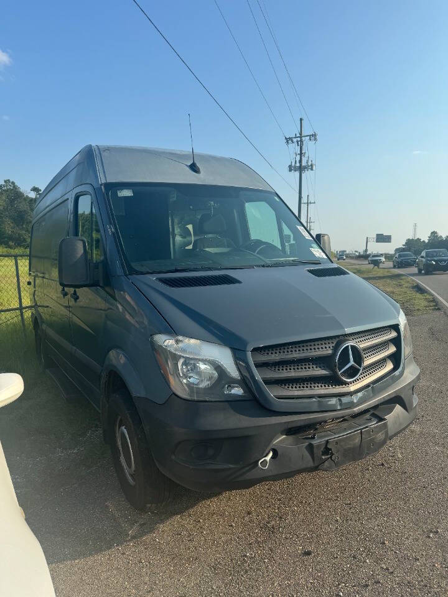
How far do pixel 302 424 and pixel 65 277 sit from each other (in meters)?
1.95

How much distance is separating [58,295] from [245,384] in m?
3.40

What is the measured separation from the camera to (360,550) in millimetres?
2682

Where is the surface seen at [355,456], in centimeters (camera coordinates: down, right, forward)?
(92, 77, 280)

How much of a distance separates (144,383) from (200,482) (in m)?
0.63

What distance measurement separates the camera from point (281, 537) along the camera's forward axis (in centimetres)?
283

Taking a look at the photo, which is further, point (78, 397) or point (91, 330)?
point (78, 397)

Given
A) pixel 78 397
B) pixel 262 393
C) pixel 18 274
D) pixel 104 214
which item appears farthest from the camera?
pixel 18 274

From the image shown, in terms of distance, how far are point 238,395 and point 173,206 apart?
198 cm

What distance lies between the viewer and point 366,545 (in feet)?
8.93

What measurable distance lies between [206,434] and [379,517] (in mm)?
1364

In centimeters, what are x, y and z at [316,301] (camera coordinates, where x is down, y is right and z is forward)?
(2, 59, 305)

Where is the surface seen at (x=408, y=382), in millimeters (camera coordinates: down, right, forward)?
(558, 1220, 3160)

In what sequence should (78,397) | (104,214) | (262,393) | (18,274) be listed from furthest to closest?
(18,274) > (78,397) > (104,214) > (262,393)

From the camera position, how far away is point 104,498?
133 inches

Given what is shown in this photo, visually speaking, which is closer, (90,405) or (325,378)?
(325,378)

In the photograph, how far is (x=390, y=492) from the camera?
3.25 m

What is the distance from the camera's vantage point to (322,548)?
8.91 feet

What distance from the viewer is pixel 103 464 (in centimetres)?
390

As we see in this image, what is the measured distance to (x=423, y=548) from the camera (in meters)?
2.67

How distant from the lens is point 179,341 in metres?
2.60

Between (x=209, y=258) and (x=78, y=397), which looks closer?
(x=209, y=258)

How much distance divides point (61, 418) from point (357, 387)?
134 inches
